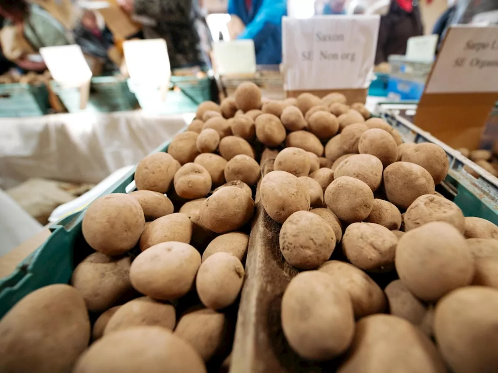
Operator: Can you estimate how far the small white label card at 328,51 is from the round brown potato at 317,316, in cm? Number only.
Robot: 52.6
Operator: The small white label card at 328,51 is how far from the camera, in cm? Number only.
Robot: 58.1
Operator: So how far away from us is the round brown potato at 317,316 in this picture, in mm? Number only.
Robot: 210
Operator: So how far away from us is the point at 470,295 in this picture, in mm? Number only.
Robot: 202
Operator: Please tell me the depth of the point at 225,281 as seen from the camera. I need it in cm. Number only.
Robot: 25.0
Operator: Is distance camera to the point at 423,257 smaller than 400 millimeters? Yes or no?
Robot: yes
